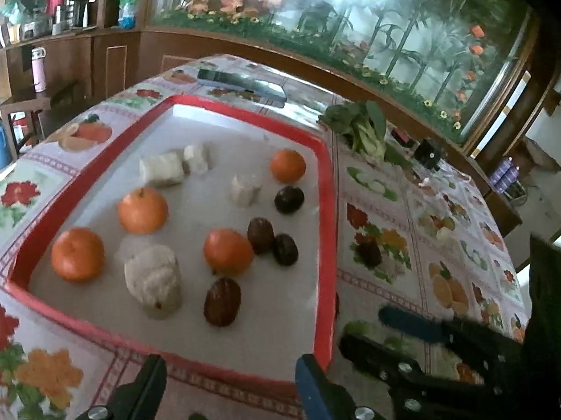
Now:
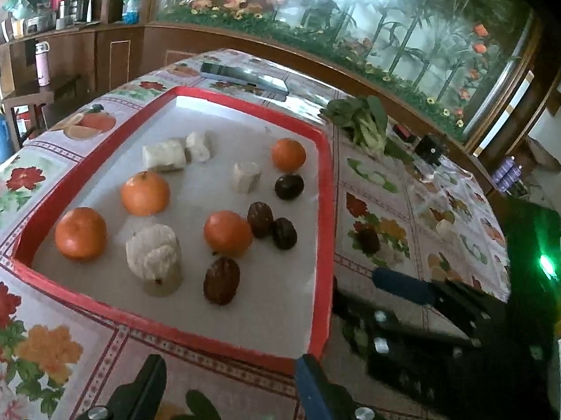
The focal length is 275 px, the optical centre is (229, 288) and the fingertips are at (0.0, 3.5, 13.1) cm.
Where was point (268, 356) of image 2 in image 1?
[271, 378]
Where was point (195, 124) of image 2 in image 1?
[193, 133]
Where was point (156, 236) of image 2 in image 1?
[155, 258]
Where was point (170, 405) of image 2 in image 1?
out of view
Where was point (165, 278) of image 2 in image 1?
[165, 301]
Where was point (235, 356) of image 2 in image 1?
[238, 378]
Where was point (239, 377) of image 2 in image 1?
[242, 398]
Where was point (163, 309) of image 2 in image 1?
[163, 332]
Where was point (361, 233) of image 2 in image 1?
[363, 246]
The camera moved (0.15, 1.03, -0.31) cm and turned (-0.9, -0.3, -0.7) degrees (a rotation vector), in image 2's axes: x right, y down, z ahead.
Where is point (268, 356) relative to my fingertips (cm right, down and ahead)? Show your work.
Match in image 1: (271, 378)
Lens distortion: too large to triangulate
Estimated depth ~ 13.7 cm
Right of the camera = (x - centre x) * depth / focal length = (268 - 229) * 13.7 / 275 = 1.9 cm
Down from the camera = (y - centre y) * depth / focal length = (356 - 288) * 13.7 / 275 = 3.4 cm
From the fingertips = (right, down, depth) - fingertips = (1.9, 3.4, 13.7) - (0.0, 3.5, 13.1) = (1.9, -0.1, 0.6) cm
If I closed now, would that point be between the fingertips? maybe
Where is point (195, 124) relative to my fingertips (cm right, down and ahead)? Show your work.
Match in image 1: (193, 133)
Lens distortion: too large to triangulate
Estimated depth ~ 27.3 cm
Right of the camera ~ -3.9 cm
Down from the camera ~ -18.8 cm
From the fingertips = (right, down, depth) - fingertips = (-3.9, -18.8, 27.3) - (0.0, 3.5, 13.1) = (-3.9, -22.3, 14.2) cm
If I closed now, would that point be between the fingertips? no
